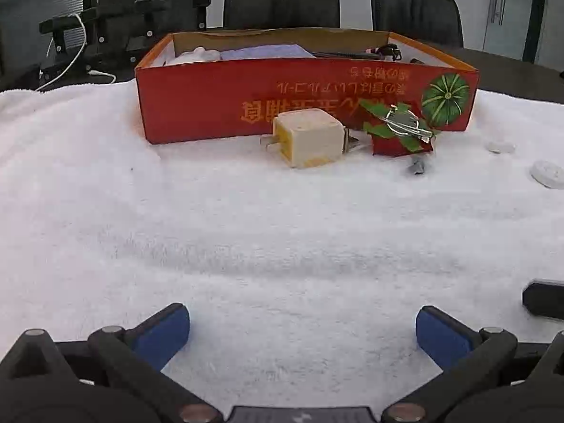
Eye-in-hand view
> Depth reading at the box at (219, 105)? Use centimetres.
27.5 centimeters.
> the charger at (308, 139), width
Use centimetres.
5.3 centimeters.
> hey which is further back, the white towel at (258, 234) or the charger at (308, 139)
The charger.
